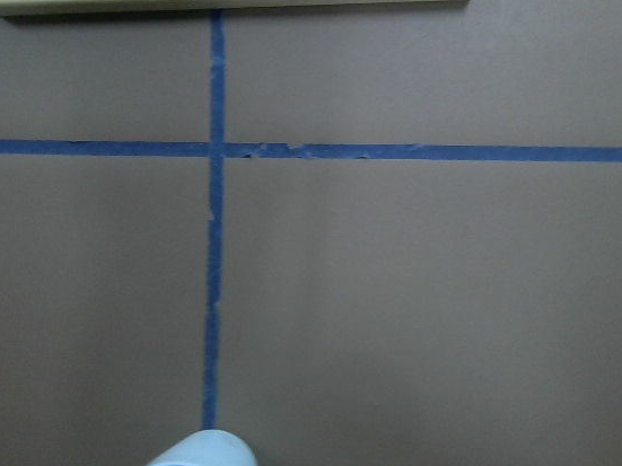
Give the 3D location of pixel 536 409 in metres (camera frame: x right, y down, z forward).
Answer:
(0.146, 0.114, 0.336)

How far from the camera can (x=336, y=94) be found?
350 millimetres

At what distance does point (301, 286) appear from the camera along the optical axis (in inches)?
13.64

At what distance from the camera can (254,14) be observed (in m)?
0.355

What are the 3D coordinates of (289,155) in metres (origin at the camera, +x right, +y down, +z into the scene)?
(-0.014, -0.052, 0.350)

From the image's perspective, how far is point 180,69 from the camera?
1.168ft

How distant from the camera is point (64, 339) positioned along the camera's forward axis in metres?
0.353

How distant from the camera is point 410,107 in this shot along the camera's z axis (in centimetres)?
34.7

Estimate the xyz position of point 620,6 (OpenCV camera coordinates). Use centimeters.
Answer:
(20.8, -15.3, 34.2)

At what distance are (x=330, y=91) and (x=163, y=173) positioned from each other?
12.5 centimetres

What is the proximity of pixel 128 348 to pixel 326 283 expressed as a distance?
13.9cm

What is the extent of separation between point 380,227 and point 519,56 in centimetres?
14.8

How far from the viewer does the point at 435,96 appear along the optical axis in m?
0.346

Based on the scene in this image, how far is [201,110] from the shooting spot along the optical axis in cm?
35.4

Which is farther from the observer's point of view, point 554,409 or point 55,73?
point 55,73

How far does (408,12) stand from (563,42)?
0.348 ft

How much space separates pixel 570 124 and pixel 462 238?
0.105m

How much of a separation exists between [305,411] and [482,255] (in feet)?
0.507

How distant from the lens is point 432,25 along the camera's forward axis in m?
0.348
